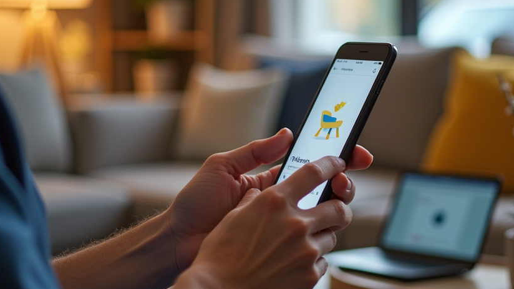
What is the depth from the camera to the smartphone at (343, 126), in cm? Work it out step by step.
Opposite edges: (380, 43), (299, 208)
Actual size parallel to the image plane ~ 21.9 cm
Apparent size = sqrt((380 - 299)**2 + (208 - 43)**2) = 184 px
Focal length ~ 790 px
Depth = focal length * actual size / apparent size = 790 * 21.9 / 184 = 94.0 cm
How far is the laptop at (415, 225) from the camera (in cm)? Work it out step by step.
Opposite edges: (330, 253), (475, 264)
Actual size parallel to the image plane ~ 29.0 cm
Apparent size = sqrt((475 - 330)**2 + (264 - 253)**2) = 145 px
Depth = focal length * actual size / apparent size = 790 * 29.0 / 145 = 158.0 cm
